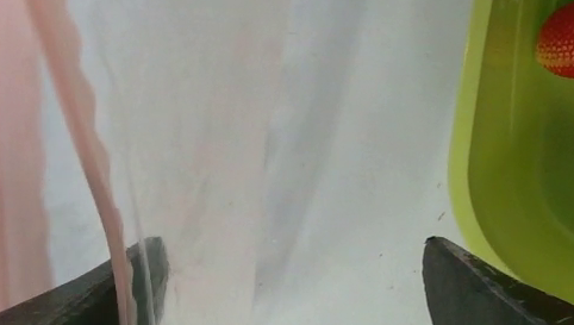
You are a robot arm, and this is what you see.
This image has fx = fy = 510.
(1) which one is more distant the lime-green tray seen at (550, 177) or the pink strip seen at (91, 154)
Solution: pink strip
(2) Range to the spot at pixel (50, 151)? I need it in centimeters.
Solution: 45.6
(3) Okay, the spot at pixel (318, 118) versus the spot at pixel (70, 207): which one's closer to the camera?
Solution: spot at pixel (318, 118)
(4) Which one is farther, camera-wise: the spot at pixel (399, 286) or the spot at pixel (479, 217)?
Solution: spot at pixel (399, 286)
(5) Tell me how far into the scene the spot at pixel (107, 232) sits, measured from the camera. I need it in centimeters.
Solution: 41.1
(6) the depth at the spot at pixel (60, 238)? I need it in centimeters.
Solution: 44.0
